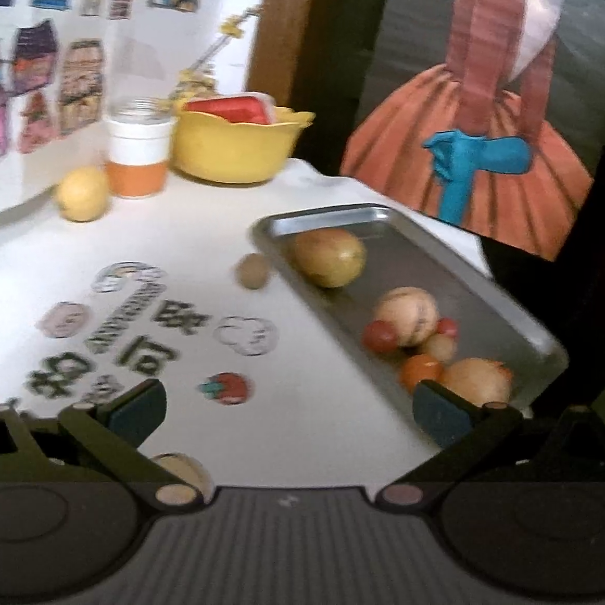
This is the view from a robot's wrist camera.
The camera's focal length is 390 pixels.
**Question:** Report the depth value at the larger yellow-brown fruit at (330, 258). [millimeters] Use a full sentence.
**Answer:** From the lens, the larger yellow-brown fruit at (330, 258) is about 309 mm away.

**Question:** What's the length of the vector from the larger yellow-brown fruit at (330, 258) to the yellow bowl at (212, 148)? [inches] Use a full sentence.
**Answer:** A straight line from the larger yellow-brown fruit at (330, 258) to the yellow bowl at (212, 148) would be 9.0 in long.

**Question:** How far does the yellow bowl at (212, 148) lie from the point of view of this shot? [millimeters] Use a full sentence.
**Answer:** The depth of the yellow bowl at (212, 148) is 433 mm.

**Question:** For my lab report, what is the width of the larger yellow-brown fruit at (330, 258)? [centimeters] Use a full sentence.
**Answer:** The larger yellow-brown fruit at (330, 258) is roughly 6.0 cm across.

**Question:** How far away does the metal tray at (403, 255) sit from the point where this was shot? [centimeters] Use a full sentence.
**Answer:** The metal tray at (403, 255) is at a depth of 40.8 cm.

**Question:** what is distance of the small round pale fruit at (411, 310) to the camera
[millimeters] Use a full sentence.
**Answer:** Relative to the camera, the small round pale fruit at (411, 310) sits at a depth of 272 mm.

